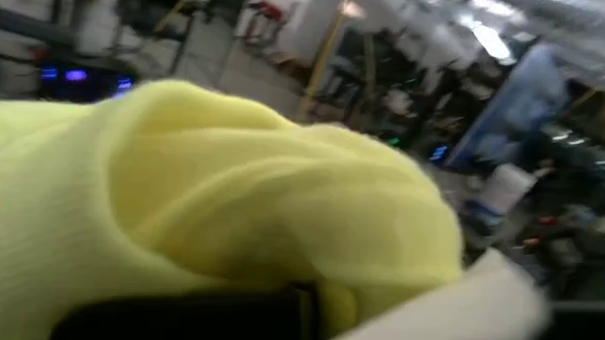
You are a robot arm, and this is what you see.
Q1. At what distance from the camera does the surface at (x=141, y=113) appear?
A1. About 6.9 cm.

Q2. The surface at (x=313, y=202) to the surface at (x=141, y=113), how far?
A2. ~4.0 cm

Q3. I need the actual distance from the surface at (x=464, y=224) to the surface at (x=337, y=205), not the on-screen one.
A3. ~111.7 cm

Q4. Let me know whether the surface at (x=337, y=205) is farther from the camera than 20 cm.
A4. nope

Q5. Which is closer to where the photo was taken from, the surface at (x=491, y=96) or the surface at (x=167, y=217)?
A5. The surface at (x=167, y=217) is closest.

Q6. Does the surface at (x=313, y=202) fall at a range of less than 3 cm from the camera?
A6. nope

Q7. Need the closer of the surface at (x=114, y=275) and the surface at (x=464, y=224) to the camera.
A7. Going with the surface at (x=114, y=275).

Q8. How far do you reckon the surface at (x=167, y=217) is from the surface at (x=491, y=96)?
A8. Roughly 102.5 cm.

